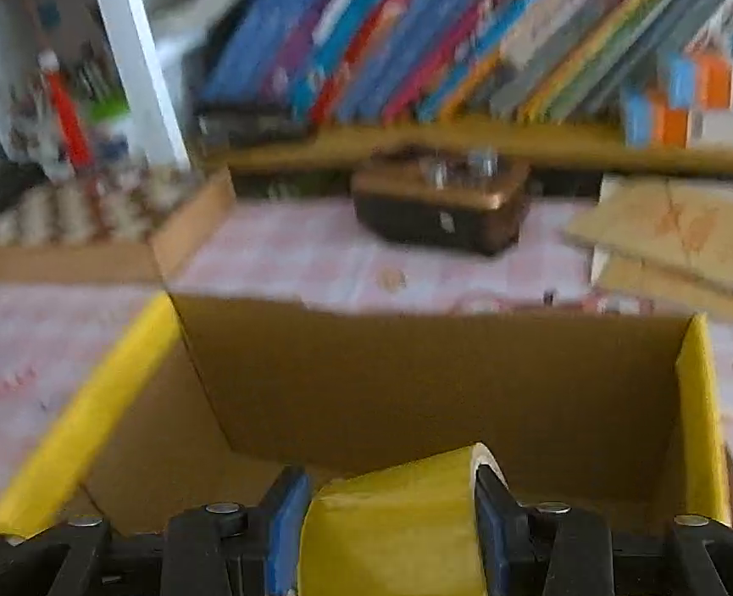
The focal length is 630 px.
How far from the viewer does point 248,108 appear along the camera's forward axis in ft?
2.139

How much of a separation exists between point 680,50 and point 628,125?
92 mm

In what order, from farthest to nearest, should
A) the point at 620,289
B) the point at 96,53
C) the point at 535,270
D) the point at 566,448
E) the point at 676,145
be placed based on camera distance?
the point at 96,53
the point at 676,145
the point at 535,270
the point at 620,289
the point at 566,448

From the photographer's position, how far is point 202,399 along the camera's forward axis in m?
0.323

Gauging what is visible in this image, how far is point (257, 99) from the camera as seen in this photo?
2.148ft

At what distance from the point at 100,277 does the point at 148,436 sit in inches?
12.32

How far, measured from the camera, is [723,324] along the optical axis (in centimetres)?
37.0

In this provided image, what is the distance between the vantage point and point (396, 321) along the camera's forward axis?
10.14 inches

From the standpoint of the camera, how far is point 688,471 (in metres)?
0.185

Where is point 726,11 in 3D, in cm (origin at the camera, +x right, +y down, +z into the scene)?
(32.8, -26.9, 47.3)

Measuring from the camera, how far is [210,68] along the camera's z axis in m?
0.664

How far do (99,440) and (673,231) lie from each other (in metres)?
0.424

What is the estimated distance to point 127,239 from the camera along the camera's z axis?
0.519m

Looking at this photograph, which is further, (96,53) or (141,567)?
(96,53)

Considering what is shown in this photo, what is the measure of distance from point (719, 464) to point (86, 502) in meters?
0.235

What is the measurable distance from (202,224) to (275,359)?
1.057 feet

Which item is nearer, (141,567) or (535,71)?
(141,567)

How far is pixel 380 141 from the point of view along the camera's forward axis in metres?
0.611

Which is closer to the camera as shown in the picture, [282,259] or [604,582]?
[604,582]

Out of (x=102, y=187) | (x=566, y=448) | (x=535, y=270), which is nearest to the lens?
(x=566, y=448)

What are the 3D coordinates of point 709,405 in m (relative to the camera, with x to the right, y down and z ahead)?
(0.111, 0.034, 0.181)

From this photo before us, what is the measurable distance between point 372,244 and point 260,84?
25.5 centimetres

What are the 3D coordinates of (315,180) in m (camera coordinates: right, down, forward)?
(-0.052, -0.119, 0.634)
